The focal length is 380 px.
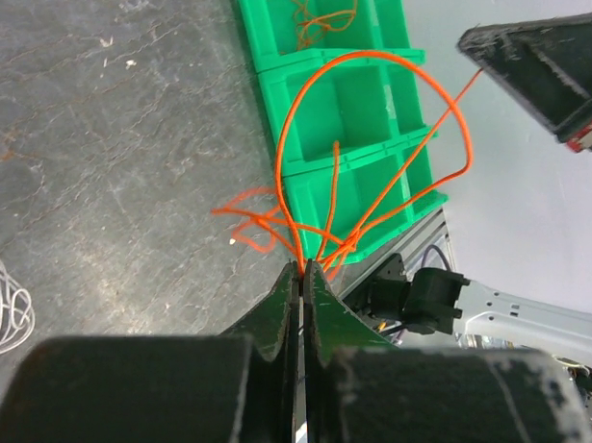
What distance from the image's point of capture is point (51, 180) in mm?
308

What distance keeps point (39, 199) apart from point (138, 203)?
0.08 meters

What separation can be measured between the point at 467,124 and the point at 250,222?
492 mm

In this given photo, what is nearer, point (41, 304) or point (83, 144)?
point (41, 304)

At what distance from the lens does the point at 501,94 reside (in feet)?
2.12

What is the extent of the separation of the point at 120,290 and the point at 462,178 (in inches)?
25.88

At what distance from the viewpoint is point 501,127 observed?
665 mm

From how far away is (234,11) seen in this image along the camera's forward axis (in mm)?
438

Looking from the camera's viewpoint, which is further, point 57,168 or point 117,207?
point 117,207

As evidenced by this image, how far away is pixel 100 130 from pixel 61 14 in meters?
0.10

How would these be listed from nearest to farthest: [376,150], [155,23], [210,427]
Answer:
[210,427] < [155,23] < [376,150]

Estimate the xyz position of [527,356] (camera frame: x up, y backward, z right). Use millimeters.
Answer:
(-12, -32, 20)

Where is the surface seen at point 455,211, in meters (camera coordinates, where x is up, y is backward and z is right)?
(0.020, -0.788, 0.339)

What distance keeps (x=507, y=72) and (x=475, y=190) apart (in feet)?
1.88

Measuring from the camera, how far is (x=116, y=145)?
34.4cm

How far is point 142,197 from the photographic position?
360 mm

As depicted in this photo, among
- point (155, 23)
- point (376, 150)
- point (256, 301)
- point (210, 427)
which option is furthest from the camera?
point (376, 150)

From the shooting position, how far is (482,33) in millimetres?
221

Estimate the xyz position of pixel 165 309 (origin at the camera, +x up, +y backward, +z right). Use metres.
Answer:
(-0.087, -0.371, -0.128)

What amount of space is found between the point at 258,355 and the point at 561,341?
50.4 centimetres

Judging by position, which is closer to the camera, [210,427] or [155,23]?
[210,427]

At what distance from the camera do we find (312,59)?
416 millimetres

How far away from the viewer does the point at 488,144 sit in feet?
2.27
